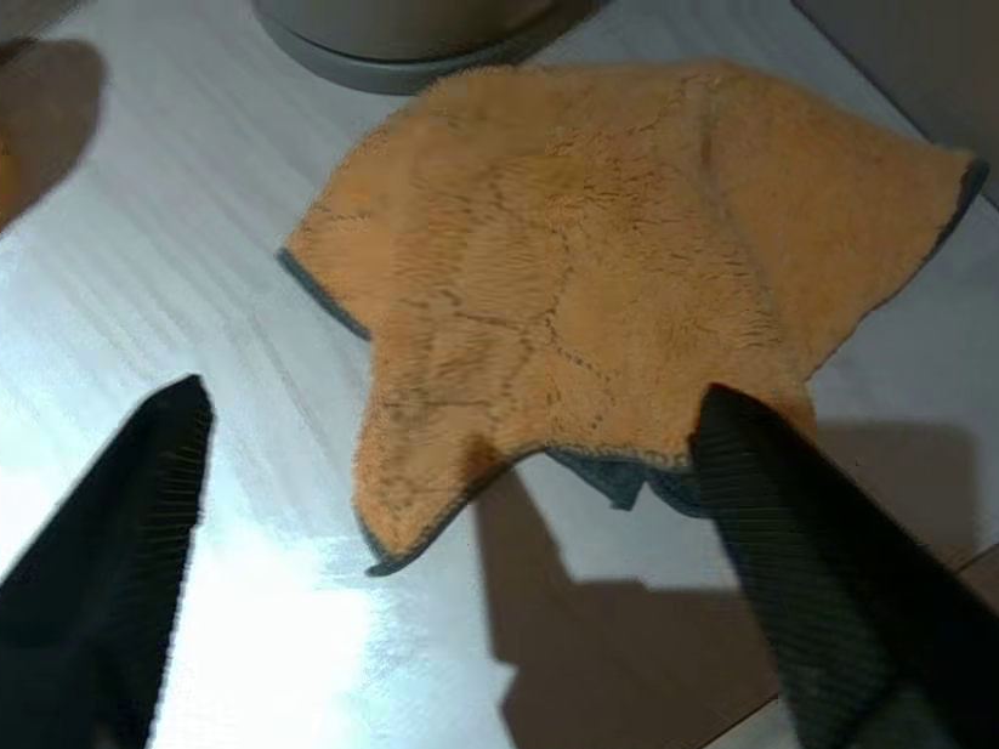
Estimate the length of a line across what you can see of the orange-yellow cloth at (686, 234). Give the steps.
Physical size ≈ 17.9 cm
Opposite edges: (371, 340), (943, 149)
Apparent size = √((943 - 371)² + (340 - 149)²) = 603 px
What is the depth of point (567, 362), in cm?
21.6
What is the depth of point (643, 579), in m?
0.239
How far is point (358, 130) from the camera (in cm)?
28.4
